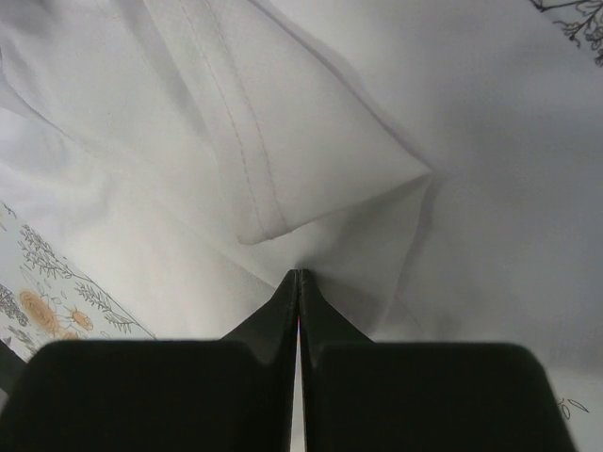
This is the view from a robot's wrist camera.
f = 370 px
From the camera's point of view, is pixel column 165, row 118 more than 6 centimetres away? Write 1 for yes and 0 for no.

1

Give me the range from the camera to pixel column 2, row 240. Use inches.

10.1

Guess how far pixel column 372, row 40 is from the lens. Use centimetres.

10.2

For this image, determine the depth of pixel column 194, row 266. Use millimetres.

175

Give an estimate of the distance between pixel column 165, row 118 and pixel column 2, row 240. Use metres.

0.201

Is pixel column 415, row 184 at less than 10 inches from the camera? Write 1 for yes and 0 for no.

1

